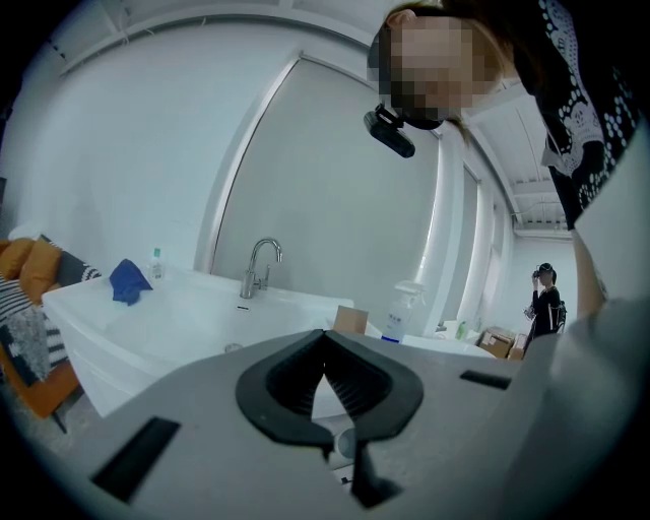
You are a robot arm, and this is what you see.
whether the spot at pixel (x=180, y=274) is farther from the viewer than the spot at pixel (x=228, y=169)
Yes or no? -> No.
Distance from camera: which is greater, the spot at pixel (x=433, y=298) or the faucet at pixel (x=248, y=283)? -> spot at pixel (x=433, y=298)
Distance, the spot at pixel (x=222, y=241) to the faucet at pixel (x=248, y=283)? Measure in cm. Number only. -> 35.0
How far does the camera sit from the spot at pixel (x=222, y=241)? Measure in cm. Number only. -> 73.9
